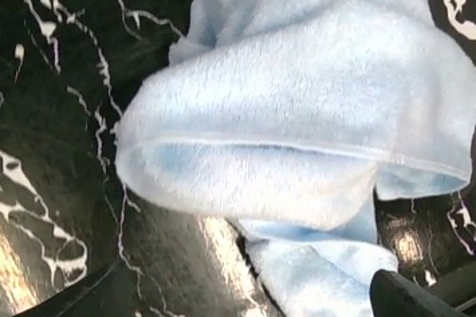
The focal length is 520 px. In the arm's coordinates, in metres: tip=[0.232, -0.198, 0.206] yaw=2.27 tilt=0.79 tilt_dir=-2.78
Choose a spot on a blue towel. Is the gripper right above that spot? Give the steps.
Blue towel: pixel (313, 89)
Where the gripper would land: (154, 202)
Offset right in the picture ≈ 0.076 m
Offset up in the picture ≈ 0.068 m
Picture right, in the arm's axes = (cos(yaw), sin(yaw)) = (cos(2.27), sin(2.27)) = (-0.644, 0.765)
Picture up, in the arm's axes = (-sin(yaw), cos(yaw)) = (-0.765, -0.644)
Move = offset right * picture right + offset up * picture up = 0.076 * (-0.644, 0.765) + 0.068 * (-0.765, -0.644) = (-0.101, 0.014) m
Goal = tip + move = (0.232, -0.198) + (-0.101, 0.014) = (0.131, -0.184) m
Length of the move = sqrt((-0.101)^2 + 0.014^2) = 0.102 m
Lined up (within 0.02 m)? 0.102 >= 0.02, so no
